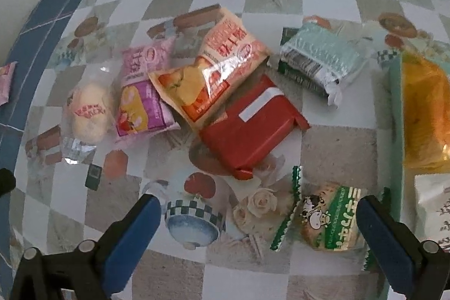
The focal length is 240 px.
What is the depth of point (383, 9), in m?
0.233
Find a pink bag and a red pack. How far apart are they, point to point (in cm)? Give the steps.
Pink bag: at (141, 94), depth ≈ 17.5 cm
Red pack: at (252, 125), depth ≈ 17.0 cm
Offset in the image plane ≈ 9.4 cm
Depth offset = 17.5 − 17.0 = 0.5 cm
Total distance = √(offset in the image plane² + depth offset²) = √(9.4² + 0.5²) = 9.4 cm
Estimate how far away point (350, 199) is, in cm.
15.0
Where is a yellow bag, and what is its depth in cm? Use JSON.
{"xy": [428, 117], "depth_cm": 14.6}
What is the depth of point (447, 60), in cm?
20.3
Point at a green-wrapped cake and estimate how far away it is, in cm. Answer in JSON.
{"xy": [329, 223], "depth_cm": 14.6}
